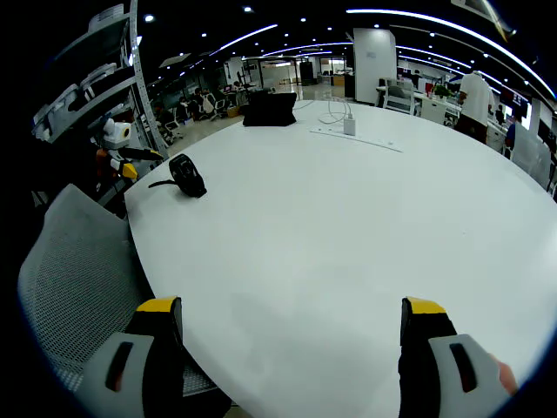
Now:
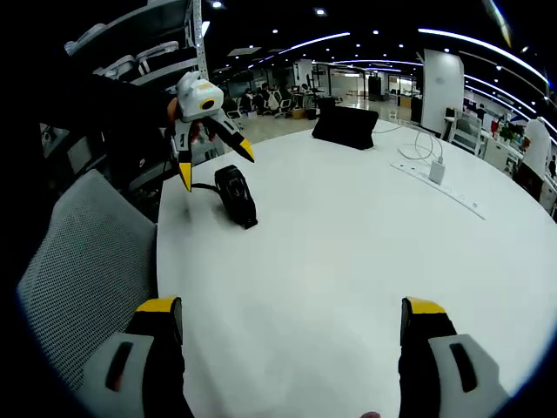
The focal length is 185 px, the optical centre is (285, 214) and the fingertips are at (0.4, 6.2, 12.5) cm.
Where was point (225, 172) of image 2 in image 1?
[177, 159]
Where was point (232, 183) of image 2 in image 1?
[183, 164]
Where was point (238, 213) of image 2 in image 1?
[191, 187]
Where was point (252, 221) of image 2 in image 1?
[202, 190]
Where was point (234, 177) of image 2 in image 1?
[184, 160]
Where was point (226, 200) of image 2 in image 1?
[181, 180]
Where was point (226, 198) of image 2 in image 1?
[180, 177]
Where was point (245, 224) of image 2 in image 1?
[197, 194]
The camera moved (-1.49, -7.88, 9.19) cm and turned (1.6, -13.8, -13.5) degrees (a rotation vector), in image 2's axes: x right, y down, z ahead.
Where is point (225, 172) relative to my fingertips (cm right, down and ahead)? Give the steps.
Same point in image 1: (177, 159)
Lens distortion: too large to triangulate
Depth ≈ 28.9 cm
Right of the camera ≈ -9.9 cm
Down from the camera ≈ -6.8 cm
Offset = (right, down, depth) - fingertips = (-9.9, -6.8, 28.9) - (0.4, 6.2, 12.5) = (-10.3, -13.0, 16.4) cm
Would closing now pinch that exact spot? no
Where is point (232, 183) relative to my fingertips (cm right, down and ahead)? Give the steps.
Same point in image 1: (183, 164)
Lens distortion: too large to triangulate
Depth ≈ 28.2 cm
Right of the camera ≈ -8.4 cm
Down from the camera ≈ -4.9 cm
Offset = (right, down, depth) - fingertips = (-8.4, -4.9, 28.2) - (0.4, 6.2, 12.5) = (-8.8, -11.1, 15.7) cm
Would closing now pinch that exact spot? no
